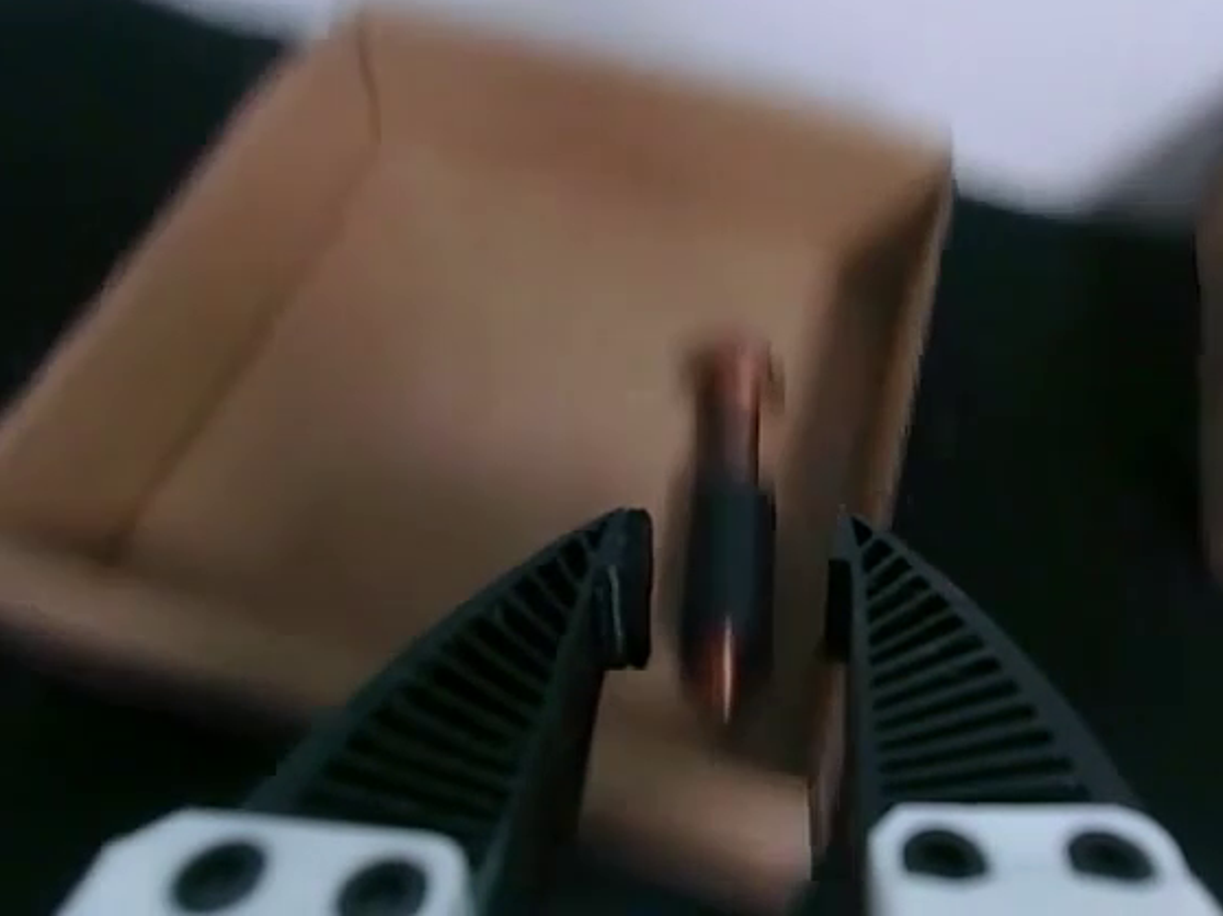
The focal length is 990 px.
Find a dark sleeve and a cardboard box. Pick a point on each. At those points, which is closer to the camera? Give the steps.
Dark sleeve: pixel (730, 491), depth ~ 20.3 cm
Cardboard box: pixel (437, 367), depth ~ 22.8 cm
Compare the depths: 20.3 < 22.8
Closer to the camera: dark sleeve
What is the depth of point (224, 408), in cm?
21.9
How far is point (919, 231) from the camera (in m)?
0.237
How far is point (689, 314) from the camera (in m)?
0.239
